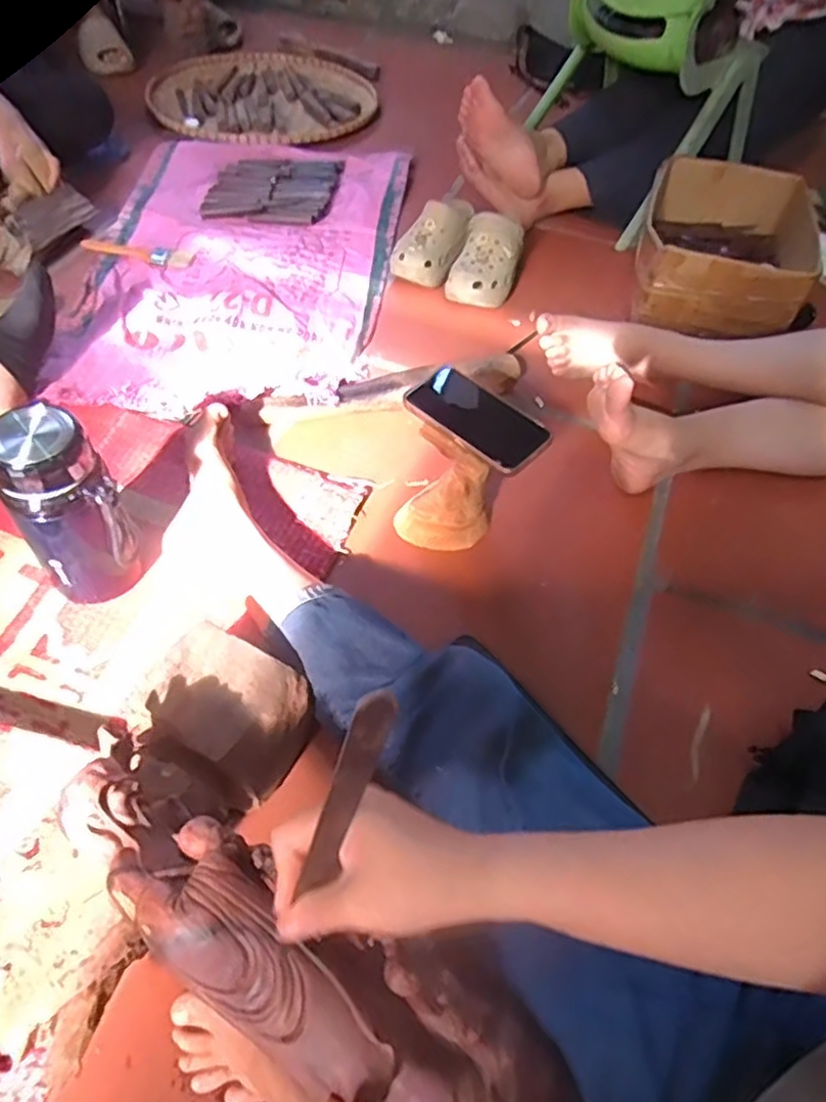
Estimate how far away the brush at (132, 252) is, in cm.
114.7
